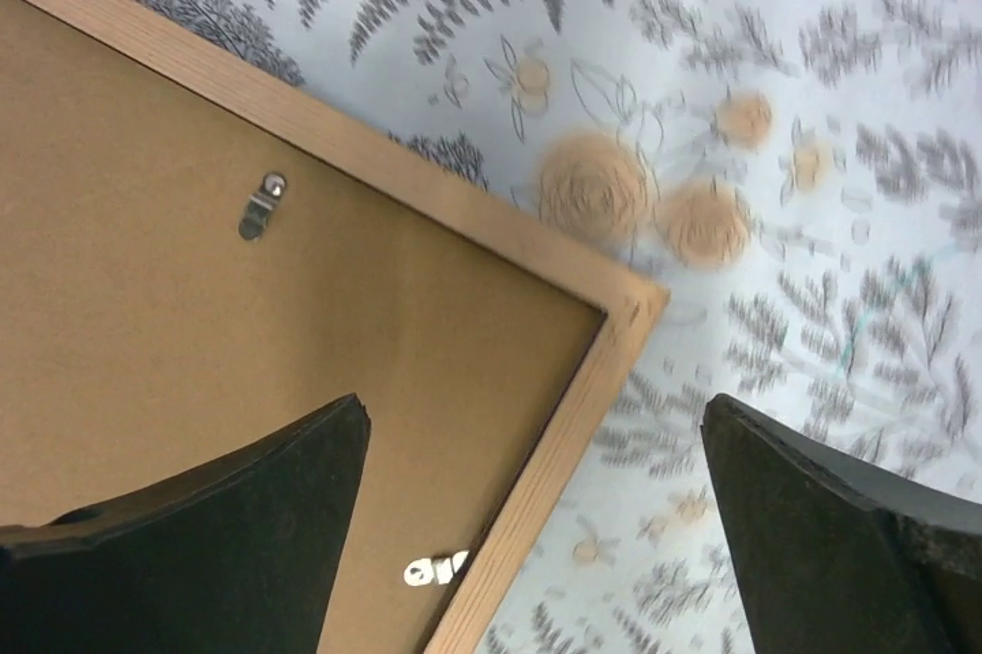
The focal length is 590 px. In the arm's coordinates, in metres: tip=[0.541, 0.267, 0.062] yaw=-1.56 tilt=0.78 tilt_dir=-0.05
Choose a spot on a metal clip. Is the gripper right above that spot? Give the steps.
Metal clip: at (268, 196)
Going straight down, the gripper lands at: (526, 374)
Gap right in the image ≈ -0.080 m
Gap up in the image ≈ 0.058 m
Image right, in the arm's axes = (cos(yaw), sin(yaw)) = (cos(-1.56), sin(-1.56)) = (0.011, -1.000)
Image up, in the arm's axes = (-sin(yaw), cos(yaw)) = (1.000, 0.011)
Move = gap right * image right + gap up * image up = -0.080 * (0.011, -1.000) + 0.058 * (1.000, 0.011) = (0.057, 0.081) m
Goal = tip + move = (0.541, 0.267) + (0.057, 0.081) = (0.598, 0.348) m
Distance to move = sqrt(0.057^2 + 0.081^2) = 0.099 m
Lined up (within 0.02 m)? 0.099 >= 0.02, so no
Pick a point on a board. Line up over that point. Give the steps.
Board: at (158, 334)
Going straight down, the gripper lands at: (526, 374)
Gap right in the image ≈ -0.118 m
Gap up in the image ≈ 0.015 m
Image right, in the arm's axes = (cos(yaw), sin(yaw)) = (cos(-1.56), sin(-1.56)) = (0.011, -1.000)
Image up, in the arm's axes = (-sin(yaw), cos(yaw)) = (1.000, 0.011)
Move = gap right * image right + gap up * image up = -0.118 * (0.011, -1.000) + 0.015 * (1.000, 0.011) = (0.014, 0.118) m
Goal = tip + move = (0.541, 0.267) + (0.014, 0.118) = (0.555, 0.385) m
Distance to move = sqrt(0.014^2 + 0.118^2) = 0.119 m
Already lined up (within 0.02 m)? 0.119 >= 0.02, so no
